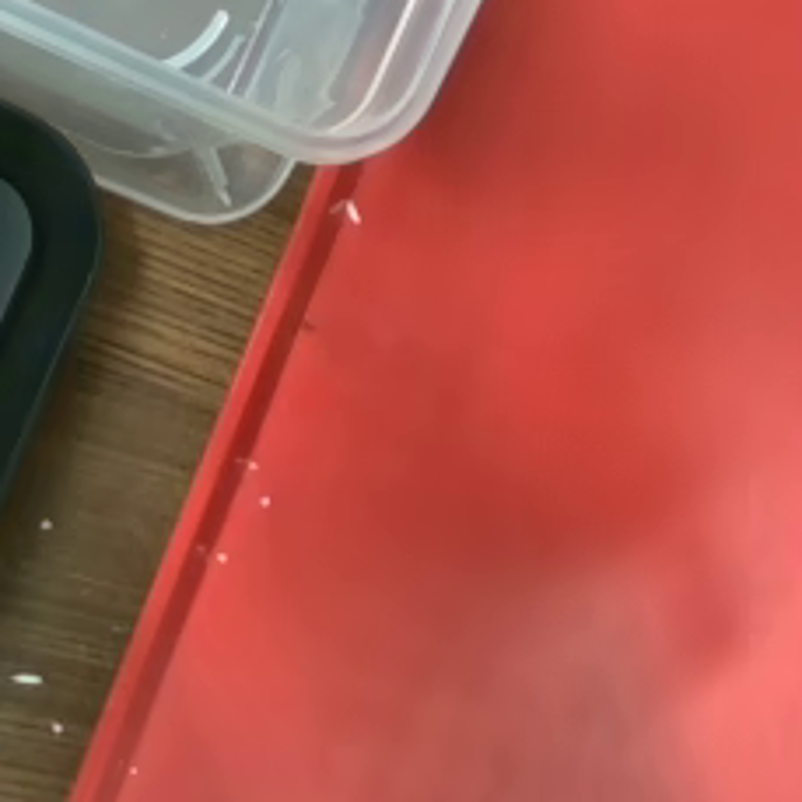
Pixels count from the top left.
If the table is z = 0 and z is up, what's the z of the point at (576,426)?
About 0.0 in.
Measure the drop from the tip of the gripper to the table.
About 7.2 in.
